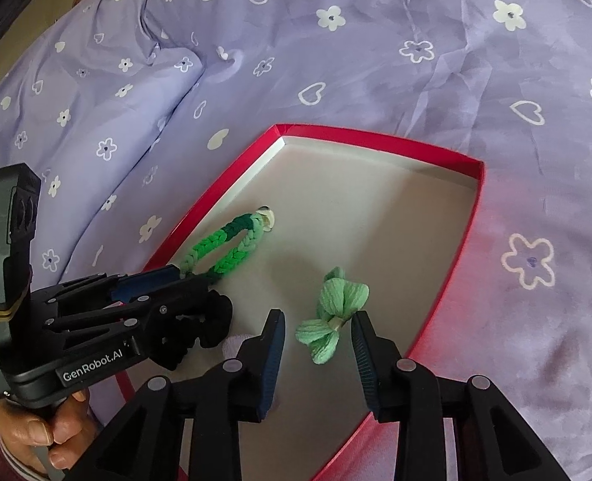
Which of these is closer to the viewer: the surface at x=294, y=249 or the surface at x=454, y=306?

surface at x=454, y=306

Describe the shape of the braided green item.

It is a narrow, elongated loop.

What depth would a depth sensor at the camera report for the surface at x=395, y=132? [centimeters] Number only.

21.2

Which is at a greater distance from the camera, the pale green bow @ x=332, y=319 or the surface at x=362, y=337?

pale green bow @ x=332, y=319

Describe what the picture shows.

Black gripper fingers reach over a red-rimmed, light-coloured box holding a pale green bow, a braided green loop and a dark bunched item, on a purple patterned fabric, with another black gripper and part of a hand at the left.

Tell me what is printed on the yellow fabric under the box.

The fabric is purple rather than yellow, and it is printed with flowers and hearts.

Is the surface at x=207, y=202 set back farther from the camera than the surface at x=113, y=141? Yes or no?

No

